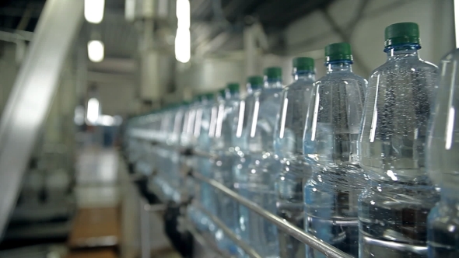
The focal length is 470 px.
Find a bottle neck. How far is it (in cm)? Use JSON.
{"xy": [402, 51], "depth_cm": 41.0}
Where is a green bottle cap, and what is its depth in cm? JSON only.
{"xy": [401, 33], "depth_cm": 39.4}
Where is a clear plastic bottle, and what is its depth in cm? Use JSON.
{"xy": [225, 164], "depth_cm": 86.1}
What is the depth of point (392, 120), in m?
0.40
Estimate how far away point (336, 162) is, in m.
0.50
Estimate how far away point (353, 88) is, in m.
0.50
